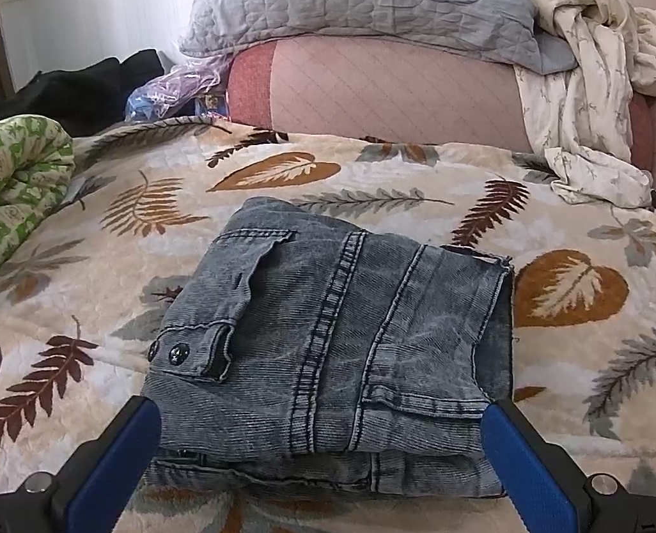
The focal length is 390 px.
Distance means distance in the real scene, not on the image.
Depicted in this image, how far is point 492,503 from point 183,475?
178 mm

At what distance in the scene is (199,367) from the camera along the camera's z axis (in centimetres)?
18.6

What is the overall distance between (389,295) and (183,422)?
141 millimetres

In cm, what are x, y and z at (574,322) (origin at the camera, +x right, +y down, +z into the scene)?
(22.8, 4.9, 30.9)

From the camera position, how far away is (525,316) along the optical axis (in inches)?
12.53

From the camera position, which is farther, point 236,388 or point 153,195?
point 153,195

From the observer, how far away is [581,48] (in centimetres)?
47.4

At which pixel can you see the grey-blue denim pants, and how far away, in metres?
(337, 344), 0.213 metres

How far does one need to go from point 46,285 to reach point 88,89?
0.528 metres

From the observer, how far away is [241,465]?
171 millimetres

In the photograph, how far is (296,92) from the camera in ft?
2.021

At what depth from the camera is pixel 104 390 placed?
0.254 m

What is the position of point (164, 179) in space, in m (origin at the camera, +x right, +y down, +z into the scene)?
(-0.241, -0.131, 0.539)

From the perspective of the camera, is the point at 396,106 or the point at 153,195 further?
the point at 396,106

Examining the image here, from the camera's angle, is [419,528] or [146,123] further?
[146,123]

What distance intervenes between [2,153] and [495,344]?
1.947 feet

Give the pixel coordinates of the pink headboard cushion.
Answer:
[374, 90]

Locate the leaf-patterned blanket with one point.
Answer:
(630,344)

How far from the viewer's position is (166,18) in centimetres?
81.3

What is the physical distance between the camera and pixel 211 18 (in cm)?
57.3
